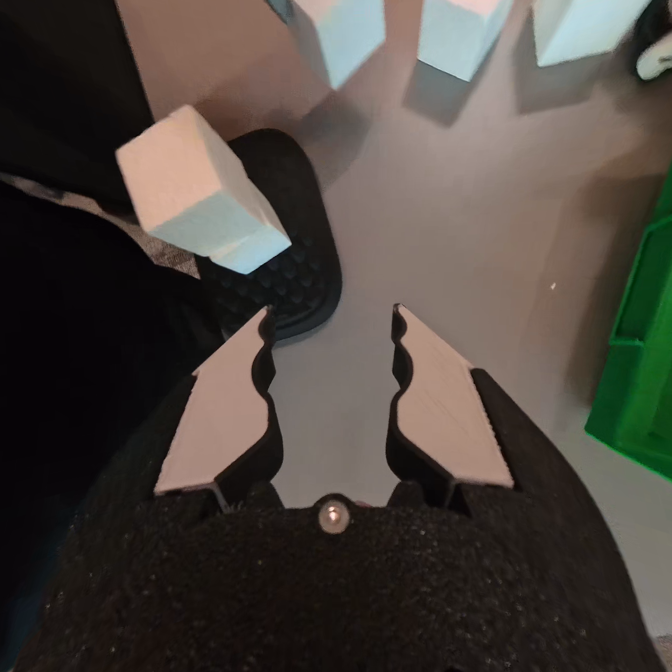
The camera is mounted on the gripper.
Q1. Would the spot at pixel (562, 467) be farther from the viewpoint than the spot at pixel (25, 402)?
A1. no

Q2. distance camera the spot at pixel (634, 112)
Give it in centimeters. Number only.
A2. 20.6

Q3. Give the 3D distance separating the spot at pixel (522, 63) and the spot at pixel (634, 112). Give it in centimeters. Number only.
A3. 8.9

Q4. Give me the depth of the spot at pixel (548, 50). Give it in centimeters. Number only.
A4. 20.6

